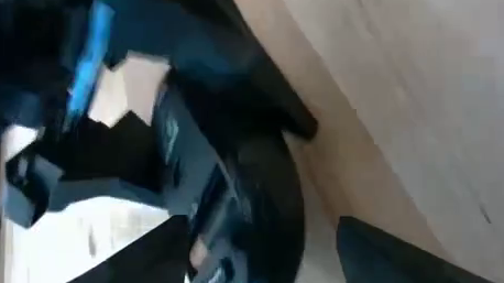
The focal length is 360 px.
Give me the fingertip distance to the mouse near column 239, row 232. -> 0.018 m
